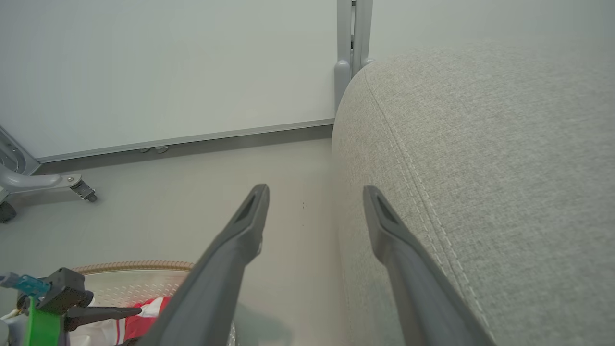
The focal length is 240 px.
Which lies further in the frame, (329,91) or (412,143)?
(329,91)

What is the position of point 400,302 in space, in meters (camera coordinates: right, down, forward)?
(0.028, 0.038, 0.069)

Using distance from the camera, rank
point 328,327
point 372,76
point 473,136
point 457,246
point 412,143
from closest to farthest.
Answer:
point 457,246 → point 473,136 → point 412,143 → point 372,76 → point 328,327

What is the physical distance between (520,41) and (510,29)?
17.31 inches

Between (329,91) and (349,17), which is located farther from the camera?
(329,91)

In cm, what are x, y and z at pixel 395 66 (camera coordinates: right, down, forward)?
(10.3, -12.4, 27.3)

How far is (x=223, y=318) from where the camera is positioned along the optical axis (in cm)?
6.3

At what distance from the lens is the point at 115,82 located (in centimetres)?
55.8

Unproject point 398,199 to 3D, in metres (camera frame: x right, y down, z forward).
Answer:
(0.064, 0.019, 0.166)

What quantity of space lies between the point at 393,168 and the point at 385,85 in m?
0.12

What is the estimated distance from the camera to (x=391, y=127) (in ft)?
0.69

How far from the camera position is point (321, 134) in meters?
0.76

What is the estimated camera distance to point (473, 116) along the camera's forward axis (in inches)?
6.83

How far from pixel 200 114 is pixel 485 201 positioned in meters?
0.67

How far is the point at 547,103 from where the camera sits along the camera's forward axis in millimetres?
163

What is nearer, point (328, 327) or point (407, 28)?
point (328, 327)

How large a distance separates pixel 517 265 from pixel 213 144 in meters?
0.80

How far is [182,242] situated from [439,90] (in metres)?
0.56

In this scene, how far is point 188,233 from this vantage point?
0.54m

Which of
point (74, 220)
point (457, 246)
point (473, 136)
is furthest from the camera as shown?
point (74, 220)

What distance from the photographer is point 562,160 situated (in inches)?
5.03

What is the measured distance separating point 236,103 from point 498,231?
0.62 meters

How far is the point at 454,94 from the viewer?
197mm
